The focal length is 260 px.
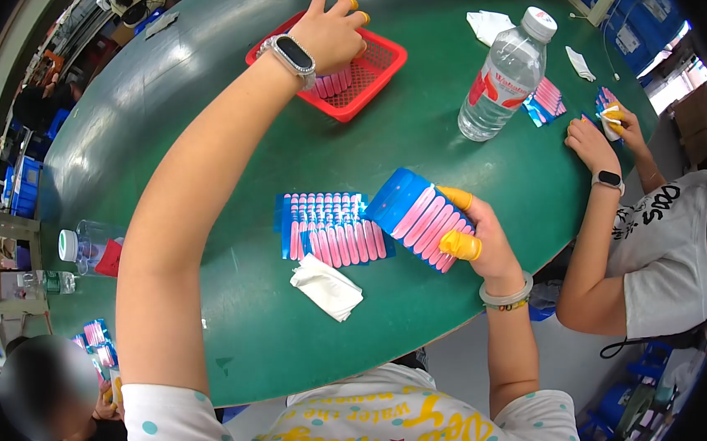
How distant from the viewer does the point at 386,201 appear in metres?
0.224

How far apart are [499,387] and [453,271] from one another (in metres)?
0.200

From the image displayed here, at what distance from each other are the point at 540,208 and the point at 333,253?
0.322 metres

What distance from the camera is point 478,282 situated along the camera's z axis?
313 millimetres

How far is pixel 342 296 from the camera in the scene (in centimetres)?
30.9

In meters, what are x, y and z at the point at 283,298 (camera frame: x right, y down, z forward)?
(-0.096, 0.108, 0.331)

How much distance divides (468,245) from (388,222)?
0.074 m

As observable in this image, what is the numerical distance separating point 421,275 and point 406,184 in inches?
5.99

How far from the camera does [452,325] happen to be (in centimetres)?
30.9

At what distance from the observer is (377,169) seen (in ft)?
1.129

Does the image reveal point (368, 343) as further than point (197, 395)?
Yes

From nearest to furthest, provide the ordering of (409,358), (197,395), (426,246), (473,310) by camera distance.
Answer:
(197,395) < (426,246) < (473,310) < (409,358)

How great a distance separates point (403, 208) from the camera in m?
0.214

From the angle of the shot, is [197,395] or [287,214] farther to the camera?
[287,214]

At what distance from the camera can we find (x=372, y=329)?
1.035ft

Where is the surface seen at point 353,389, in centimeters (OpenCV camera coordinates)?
(0.1, 24.0, 30.3)

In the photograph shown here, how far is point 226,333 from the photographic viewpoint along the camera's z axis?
0.330m

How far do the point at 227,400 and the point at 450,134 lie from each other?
1.844ft

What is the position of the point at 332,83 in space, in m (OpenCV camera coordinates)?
(-0.031, -0.201, 0.335)

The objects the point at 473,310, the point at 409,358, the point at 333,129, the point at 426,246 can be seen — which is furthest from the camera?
the point at 409,358

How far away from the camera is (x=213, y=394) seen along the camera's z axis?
1.031ft

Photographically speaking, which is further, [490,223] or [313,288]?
[313,288]

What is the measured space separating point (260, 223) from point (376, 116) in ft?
0.758
